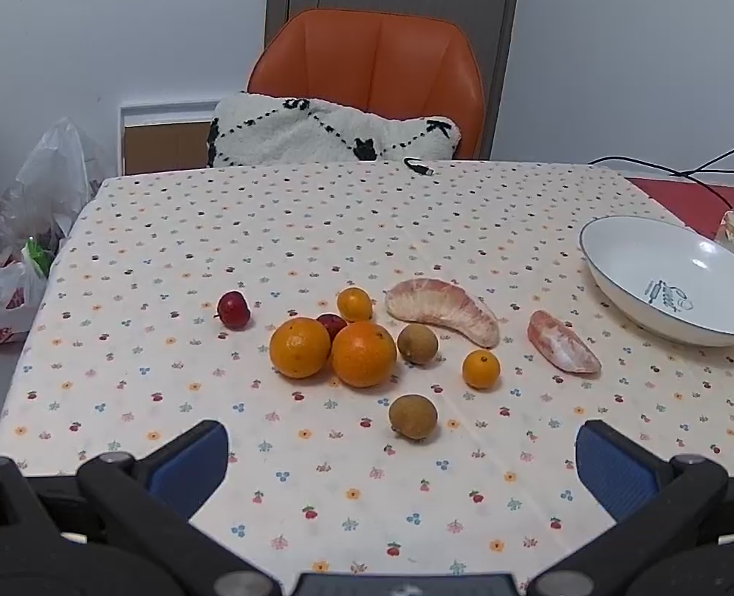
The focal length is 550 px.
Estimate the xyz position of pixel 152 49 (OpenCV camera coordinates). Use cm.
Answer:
(-71.2, -80.4, 157.4)

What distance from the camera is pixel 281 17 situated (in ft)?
5.320

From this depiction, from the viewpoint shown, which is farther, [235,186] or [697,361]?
[235,186]

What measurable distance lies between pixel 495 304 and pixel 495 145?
1771mm

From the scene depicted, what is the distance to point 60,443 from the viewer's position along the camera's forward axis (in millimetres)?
283

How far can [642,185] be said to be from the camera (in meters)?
0.750

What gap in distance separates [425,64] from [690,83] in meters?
0.664

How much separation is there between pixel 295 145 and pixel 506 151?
122.6 cm

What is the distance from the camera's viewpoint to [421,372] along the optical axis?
0.367 metres

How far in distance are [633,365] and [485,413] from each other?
0.459 ft

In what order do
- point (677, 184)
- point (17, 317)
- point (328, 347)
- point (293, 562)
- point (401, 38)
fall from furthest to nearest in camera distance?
point (17, 317) → point (401, 38) → point (677, 184) → point (328, 347) → point (293, 562)

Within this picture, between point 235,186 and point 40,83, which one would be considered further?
point 40,83

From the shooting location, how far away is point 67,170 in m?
1.447

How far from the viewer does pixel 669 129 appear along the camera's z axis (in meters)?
1.191

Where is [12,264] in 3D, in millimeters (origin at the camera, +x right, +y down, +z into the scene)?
(-1050, -96, 1379)

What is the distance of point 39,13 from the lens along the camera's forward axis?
138.0cm

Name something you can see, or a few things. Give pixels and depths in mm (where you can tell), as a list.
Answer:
- table (175, 246): 481 mm
- white plate (633, 290)

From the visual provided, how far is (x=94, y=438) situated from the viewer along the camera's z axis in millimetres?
291
